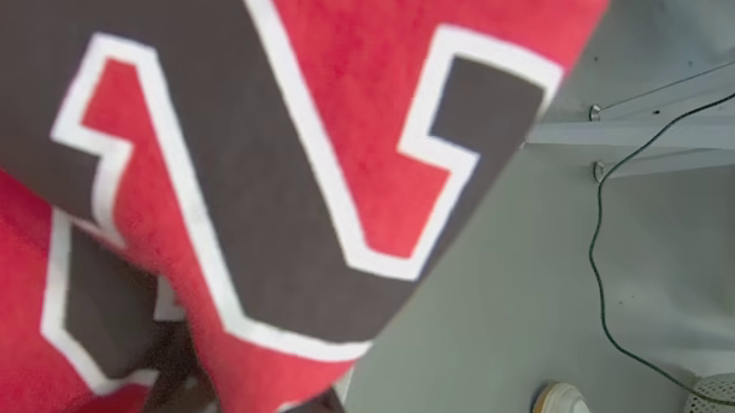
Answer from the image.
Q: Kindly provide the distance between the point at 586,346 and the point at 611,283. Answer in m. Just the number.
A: 0.14
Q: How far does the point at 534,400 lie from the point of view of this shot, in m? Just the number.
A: 1.10
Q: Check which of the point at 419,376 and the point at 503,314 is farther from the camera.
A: point at 503,314
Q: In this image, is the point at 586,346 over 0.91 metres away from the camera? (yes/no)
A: yes
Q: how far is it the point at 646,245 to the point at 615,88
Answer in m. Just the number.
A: 0.33
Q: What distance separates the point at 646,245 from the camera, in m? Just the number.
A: 1.35
